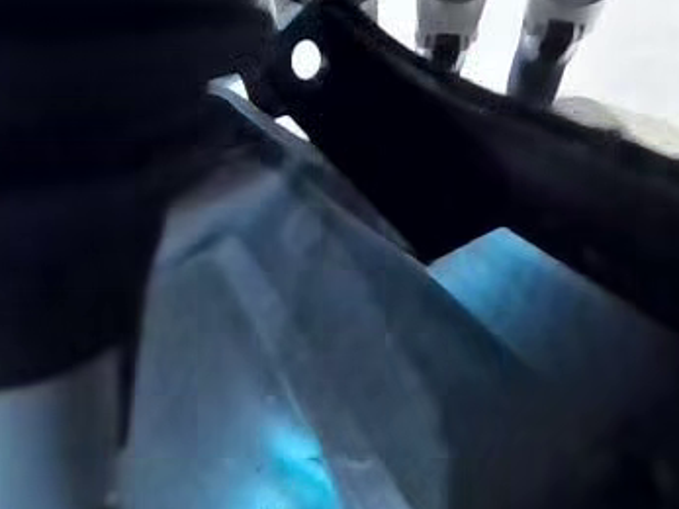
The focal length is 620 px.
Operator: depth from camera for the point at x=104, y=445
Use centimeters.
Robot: It's roughly 6.5 centimeters from the lens.
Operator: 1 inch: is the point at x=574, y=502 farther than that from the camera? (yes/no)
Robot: Yes.
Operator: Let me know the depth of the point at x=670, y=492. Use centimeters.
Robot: Somewhere near 7.8 centimeters.
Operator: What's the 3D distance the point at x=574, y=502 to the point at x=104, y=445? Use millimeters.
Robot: Somewhere around 61 millimeters.
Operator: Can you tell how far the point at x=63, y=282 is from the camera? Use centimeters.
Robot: 5.1 centimeters from the camera.
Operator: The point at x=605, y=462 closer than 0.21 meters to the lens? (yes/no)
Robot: Yes.
